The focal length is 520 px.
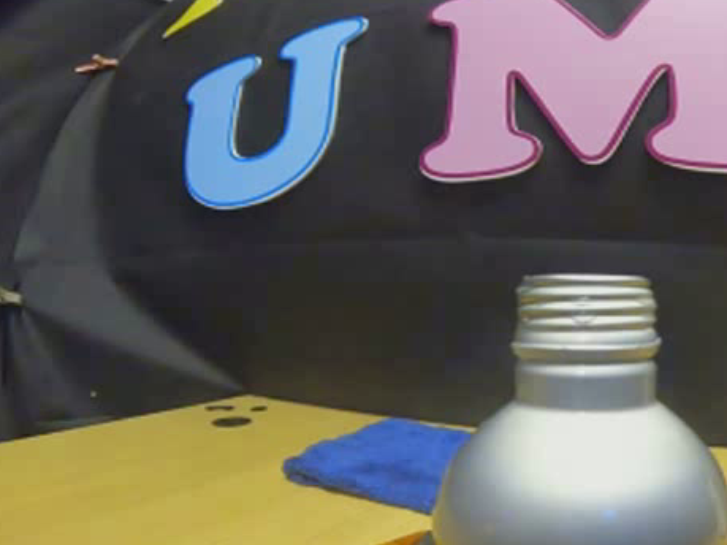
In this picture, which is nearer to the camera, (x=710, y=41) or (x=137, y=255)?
(x=710, y=41)

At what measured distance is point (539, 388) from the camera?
9.6cm

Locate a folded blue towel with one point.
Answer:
(374, 460)

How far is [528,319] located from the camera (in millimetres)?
101

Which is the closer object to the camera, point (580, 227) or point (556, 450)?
point (556, 450)

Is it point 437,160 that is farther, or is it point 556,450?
point 437,160

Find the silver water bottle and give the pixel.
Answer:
[585, 536]

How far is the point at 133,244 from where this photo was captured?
2.720 feet

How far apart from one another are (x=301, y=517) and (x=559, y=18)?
0.556 metres

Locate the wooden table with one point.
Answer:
[97, 520]

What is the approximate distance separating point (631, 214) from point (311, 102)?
44.3 cm

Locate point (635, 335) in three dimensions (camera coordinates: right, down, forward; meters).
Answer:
(0.051, 0.012, 0.088)

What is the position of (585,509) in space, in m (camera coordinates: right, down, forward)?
(0.037, 0.046, 0.074)

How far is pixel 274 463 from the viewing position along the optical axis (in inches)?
15.37

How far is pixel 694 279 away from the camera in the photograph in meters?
0.393

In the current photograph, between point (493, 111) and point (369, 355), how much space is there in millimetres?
340

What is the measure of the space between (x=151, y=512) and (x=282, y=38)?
712 mm

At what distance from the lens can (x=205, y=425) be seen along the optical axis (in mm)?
561

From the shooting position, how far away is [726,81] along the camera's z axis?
14.62 inches

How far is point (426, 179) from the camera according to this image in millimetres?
562
